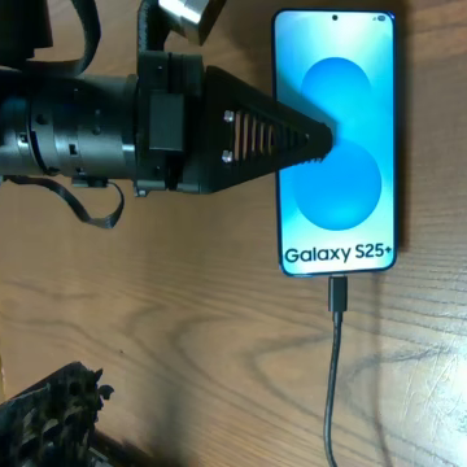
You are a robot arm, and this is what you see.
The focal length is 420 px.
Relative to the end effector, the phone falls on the right.
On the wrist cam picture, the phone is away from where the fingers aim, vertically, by 2.7 inches up.
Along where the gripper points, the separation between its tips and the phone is 7.9 inches.
